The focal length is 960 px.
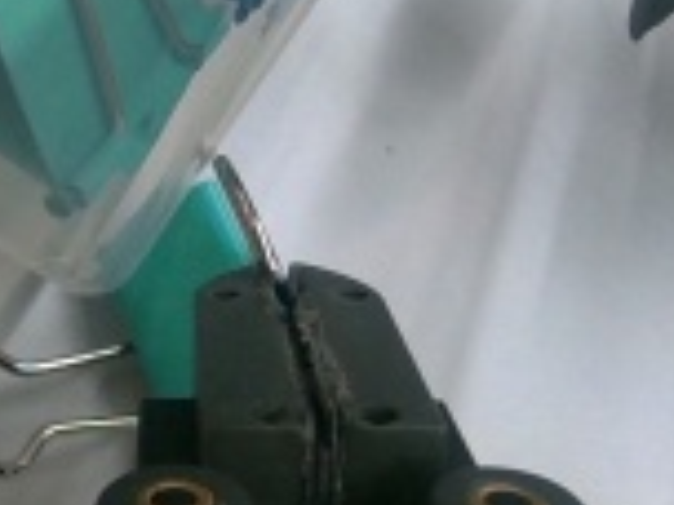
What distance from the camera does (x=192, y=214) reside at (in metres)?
0.12

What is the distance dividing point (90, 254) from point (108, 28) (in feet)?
0.09

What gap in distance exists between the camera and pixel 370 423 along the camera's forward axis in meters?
0.08

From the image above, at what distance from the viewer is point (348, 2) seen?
20.4cm

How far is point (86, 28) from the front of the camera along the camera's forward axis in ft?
0.37

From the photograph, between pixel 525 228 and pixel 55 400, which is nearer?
pixel 55 400

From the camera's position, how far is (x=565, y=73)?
22.6 centimetres

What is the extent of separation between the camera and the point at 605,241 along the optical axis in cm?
19.9

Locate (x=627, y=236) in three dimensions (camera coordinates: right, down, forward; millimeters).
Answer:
(57, -3, 203)

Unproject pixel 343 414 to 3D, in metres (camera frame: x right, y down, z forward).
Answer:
(0.000, 0.013, 0.079)

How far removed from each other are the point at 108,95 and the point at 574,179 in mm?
117

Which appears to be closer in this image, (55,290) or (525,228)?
(55,290)

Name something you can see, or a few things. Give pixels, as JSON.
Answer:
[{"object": "teal binder clip", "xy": [188, 290]}]

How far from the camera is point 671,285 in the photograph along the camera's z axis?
20.1 centimetres

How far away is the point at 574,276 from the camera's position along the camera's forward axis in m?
0.19

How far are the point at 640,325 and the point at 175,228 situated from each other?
10.8 cm

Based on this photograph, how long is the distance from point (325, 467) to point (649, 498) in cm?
10.6
